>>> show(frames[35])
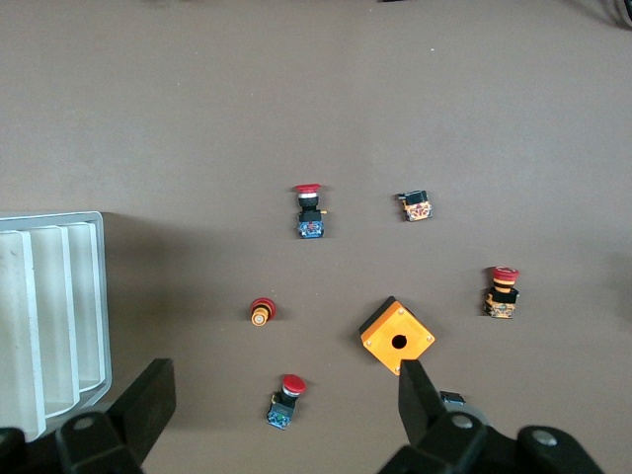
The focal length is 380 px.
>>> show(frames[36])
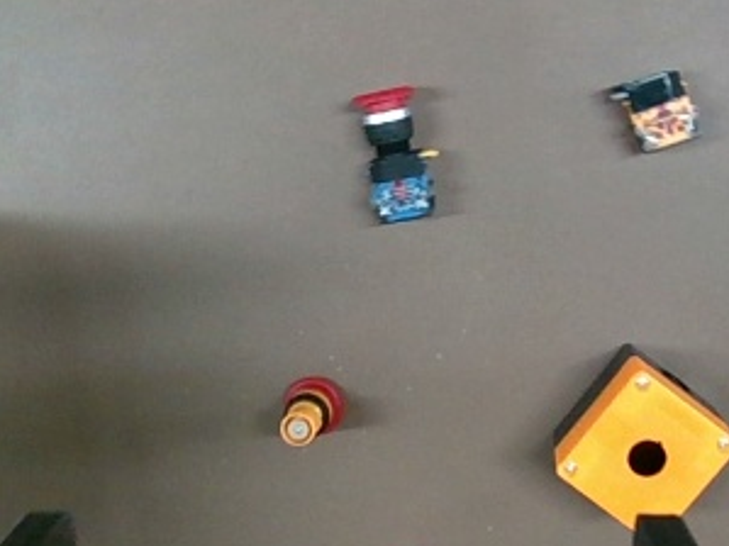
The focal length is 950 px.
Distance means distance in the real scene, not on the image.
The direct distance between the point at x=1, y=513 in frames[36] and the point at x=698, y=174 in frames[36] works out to 0.509 m.
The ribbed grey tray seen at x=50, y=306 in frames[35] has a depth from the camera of 0.485 m.
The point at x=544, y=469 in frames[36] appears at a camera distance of 0.600 m.
